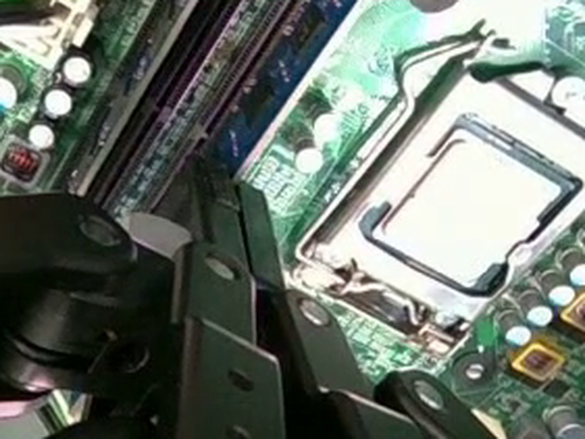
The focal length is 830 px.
is the surface at (479, 425) more distant from the lens than the surface at (407, 67)
No.
what depth is the surface at (36, 73) at
17.7 cm.
Is it more than 12 cm from the camera to the surface at (525, 437)?
Yes.
Quick one: depth of the surface at (484, 105)?
19.1 cm.
how far away is the surface at (417, 84) from the camera in this shot
19.1 cm.
